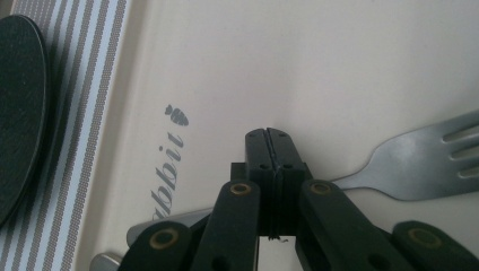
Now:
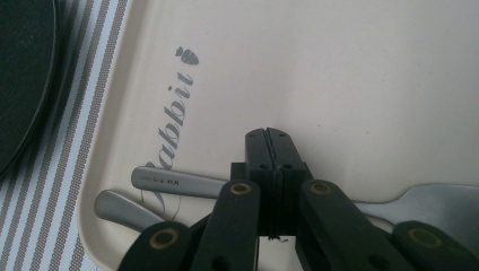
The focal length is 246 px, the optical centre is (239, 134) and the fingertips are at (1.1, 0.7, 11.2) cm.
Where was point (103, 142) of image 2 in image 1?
[96, 203]
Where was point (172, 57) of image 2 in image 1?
[161, 115]
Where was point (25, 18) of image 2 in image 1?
[16, 61]
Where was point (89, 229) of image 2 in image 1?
out of view
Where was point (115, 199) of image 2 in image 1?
[109, 263]
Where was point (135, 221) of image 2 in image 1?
out of view
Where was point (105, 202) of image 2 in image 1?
[100, 266]
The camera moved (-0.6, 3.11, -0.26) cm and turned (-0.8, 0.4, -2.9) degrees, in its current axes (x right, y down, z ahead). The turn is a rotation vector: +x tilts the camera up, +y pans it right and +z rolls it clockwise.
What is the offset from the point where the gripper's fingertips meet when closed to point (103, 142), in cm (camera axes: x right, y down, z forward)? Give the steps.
In image 1: (96, 203)
Lens distortion: small
Corrected for the turn = (96, 203) rotated by (0.8, -0.4, 2.9) degrees = (91, 192)
Disparity in y = 192 - 142 = 50 px
Pixels from centre = 192 - 134 = 58 px
Depth = (focal length * move down - pixels from centre * move ahead) / disparity = (246 * 3.11 - 58 * (-0.26)) / 50 = (765.06 - (-15.08)) / 50 = 780.14 / 50 = 15.6 cm
Right of the camera = (x - centre x) * depth / focal length = (103 - 239) * 15.6 / 246 = -8.6 cm
Down from the camera = (y - centre y) * depth / focal length = (142 - 134) * 15.6 / 246 = 0.5 cm
From the fingertips = (right, down, depth) - fingertips = (-8.6, 0.5, 15.6) - (1.1, 0.7, 11.2) = (-9.7, -0.2, 4.4) cm
Between the fingers? no
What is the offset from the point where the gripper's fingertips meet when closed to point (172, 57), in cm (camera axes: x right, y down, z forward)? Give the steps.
In image 1: (161, 115)
Lens distortion: small
Corrected for the turn = (161, 115) rotated by (0.8, -0.4, 2.9) degrees = (160, 108)
Disparity in y = 108 - 57 = 51 px
Pixels from centre = 108 - 134 = -26 px
Depth = (focal length * move down - pixels from centre * move ahead) / disparity = (246 * 3.11 - (-26) * (-0.26)) / 51 = (765.06 - 6.76) / 51 = 758.3 / 51 = 14.9 cm
Right of the camera = (x - centre x) * depth / focal length = (172 - 239) * 14.9 / 246 = -4.1 cm
Down from the camera = (y - centre y) * depth / focal length = (57 - 134) * 14.9 / 246 = -4.7 cm
From the fingertips = (right, down, depth) - fingertips = (-4.1, -4.7, 14.9) - (1.1, 0.7, 11.2) = (-5.2, -5.4, 3.7) cm
Between the fingers? no
